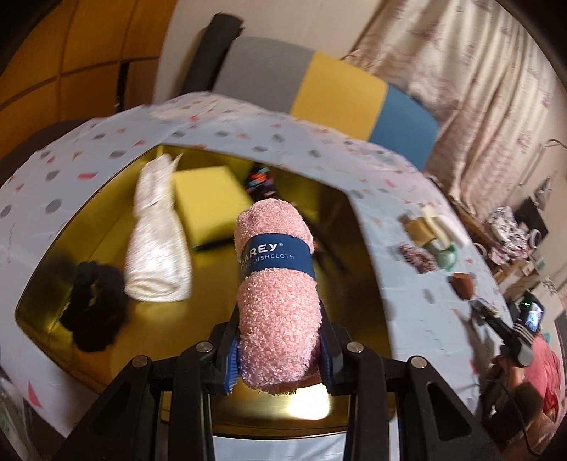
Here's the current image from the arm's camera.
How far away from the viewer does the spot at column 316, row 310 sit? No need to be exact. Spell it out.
Ten centimetres.
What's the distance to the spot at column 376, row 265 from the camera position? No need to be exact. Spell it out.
Twenty-nine centimetres.
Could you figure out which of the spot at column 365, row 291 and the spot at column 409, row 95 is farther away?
The spot at column 409, row 95.
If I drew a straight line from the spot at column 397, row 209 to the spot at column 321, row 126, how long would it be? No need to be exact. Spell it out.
Sixty-one centimetres.
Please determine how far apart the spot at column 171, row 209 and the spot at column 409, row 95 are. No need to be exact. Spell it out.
One hundred twenty-eight centimetres.
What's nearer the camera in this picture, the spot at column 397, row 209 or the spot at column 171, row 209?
The spot at column 171, row 209.
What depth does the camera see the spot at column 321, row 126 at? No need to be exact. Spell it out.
Eighty-seven centimetres.
